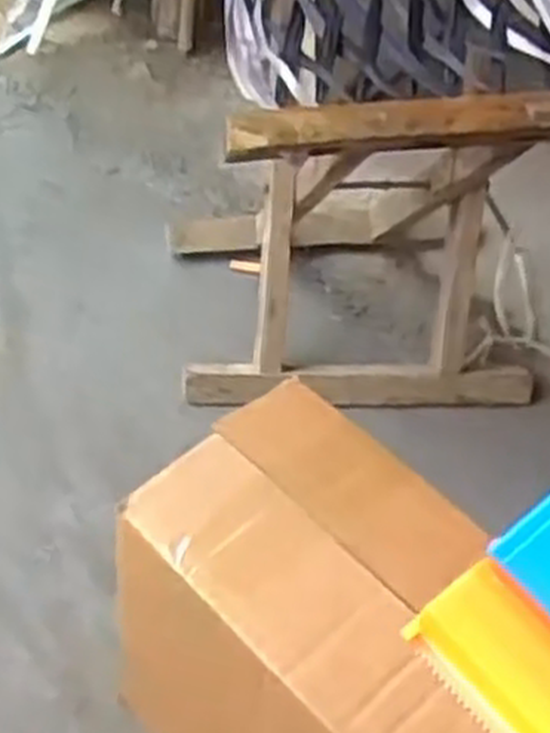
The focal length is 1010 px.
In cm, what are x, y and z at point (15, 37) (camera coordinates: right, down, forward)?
(-27.3, -34.3, 106.8)

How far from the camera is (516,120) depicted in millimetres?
632

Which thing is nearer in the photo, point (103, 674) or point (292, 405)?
point (292, 405)

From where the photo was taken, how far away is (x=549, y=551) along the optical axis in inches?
12.90

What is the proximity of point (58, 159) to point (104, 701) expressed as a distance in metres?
0.539

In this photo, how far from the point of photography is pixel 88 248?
88.7cm

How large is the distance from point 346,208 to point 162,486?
481mm

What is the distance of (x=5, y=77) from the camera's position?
103.2 centimetres

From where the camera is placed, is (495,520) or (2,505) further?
(495,520)

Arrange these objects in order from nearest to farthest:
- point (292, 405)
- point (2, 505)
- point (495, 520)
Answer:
1. point (292, 405)
2. point (2, 505)
3. point (495, 520)

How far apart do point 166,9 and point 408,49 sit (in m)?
0.463

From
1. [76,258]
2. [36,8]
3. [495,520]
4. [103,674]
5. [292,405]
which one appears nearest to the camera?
[292,405]

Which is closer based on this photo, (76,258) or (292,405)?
(292,405)

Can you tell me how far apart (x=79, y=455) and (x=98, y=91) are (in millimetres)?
436

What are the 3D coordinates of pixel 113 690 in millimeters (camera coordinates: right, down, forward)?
(-106, 214, 644)

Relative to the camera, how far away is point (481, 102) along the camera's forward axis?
0.634 meters

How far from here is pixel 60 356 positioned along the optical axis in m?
0.816

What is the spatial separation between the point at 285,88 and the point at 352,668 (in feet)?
1.186

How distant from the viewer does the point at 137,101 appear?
1.013 metres

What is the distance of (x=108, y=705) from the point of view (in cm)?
63.9

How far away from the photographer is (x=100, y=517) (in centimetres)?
73.2

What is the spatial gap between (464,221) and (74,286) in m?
0.320

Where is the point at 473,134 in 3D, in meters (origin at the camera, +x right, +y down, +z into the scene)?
(0.115, -0.135, 0.629)
